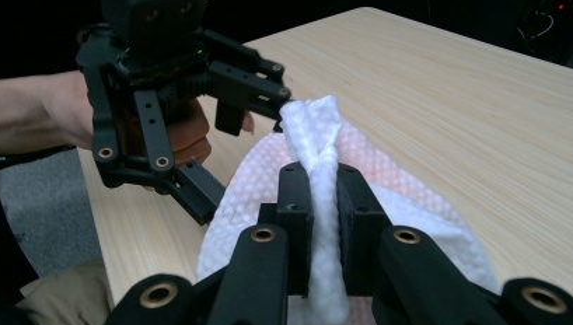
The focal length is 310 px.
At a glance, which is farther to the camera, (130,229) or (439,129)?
(439,129)

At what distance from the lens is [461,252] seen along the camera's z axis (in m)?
0.087

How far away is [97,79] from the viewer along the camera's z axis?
0.145m

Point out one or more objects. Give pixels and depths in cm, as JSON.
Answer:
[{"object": "bunched white wipe", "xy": [320, 136], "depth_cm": 13.2}]

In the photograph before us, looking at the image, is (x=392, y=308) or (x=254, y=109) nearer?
(x=392, y=308)

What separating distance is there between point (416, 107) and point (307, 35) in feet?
0.922

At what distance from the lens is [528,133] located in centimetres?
32.5

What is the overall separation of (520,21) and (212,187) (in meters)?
1.756

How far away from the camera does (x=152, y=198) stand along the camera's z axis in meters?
0.292

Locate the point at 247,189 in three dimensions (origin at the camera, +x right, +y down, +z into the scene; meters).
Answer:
(-0.014, 0.010, 0.107)

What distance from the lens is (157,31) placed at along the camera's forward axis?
0.157 meters

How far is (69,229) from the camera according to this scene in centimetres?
107.0

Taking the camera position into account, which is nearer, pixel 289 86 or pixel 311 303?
pixel 311 303

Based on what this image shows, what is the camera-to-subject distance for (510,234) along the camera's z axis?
238 millimetres

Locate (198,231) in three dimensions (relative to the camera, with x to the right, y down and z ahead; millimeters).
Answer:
(-75, 59, 260)

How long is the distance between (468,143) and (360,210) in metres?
0.303

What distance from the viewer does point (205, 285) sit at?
2.42 inches

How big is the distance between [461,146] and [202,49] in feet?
0.905
